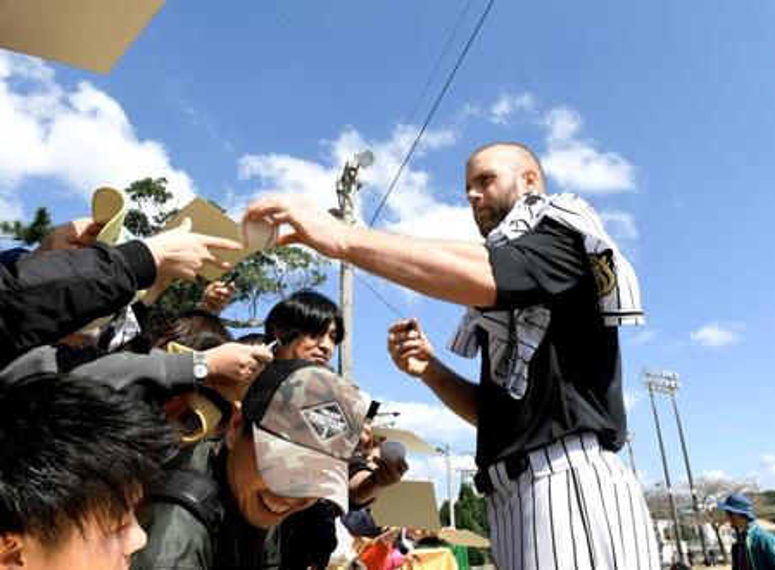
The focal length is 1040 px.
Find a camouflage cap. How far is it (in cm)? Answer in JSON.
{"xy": [304, 429], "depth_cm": 197.1}
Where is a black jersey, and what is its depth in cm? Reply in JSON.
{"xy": [558, 354], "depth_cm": 214.8}
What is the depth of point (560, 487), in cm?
201.8
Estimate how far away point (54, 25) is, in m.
2.042
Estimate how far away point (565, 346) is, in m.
2.163
